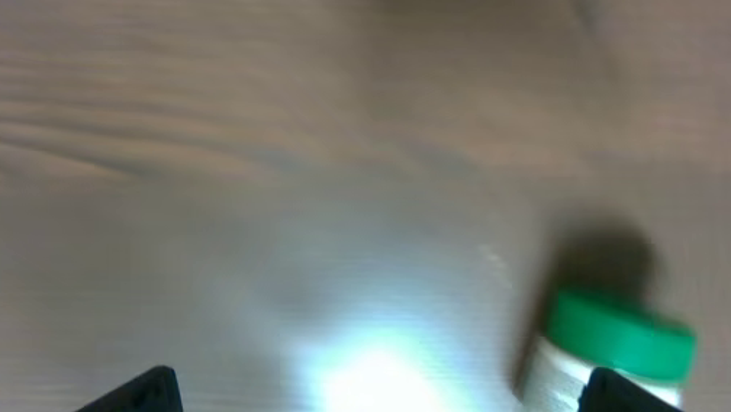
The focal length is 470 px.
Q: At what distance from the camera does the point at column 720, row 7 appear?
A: I'd say 242 mm.
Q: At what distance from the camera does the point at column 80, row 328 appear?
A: I'd say 285 mm.
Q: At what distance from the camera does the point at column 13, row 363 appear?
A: I'd say 289 mm.
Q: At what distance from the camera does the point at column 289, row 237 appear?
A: I'd say 270 mm.
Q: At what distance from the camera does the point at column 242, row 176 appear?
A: I'd say 269 mm.
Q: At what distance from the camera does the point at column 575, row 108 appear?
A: I'd say 252 mm.
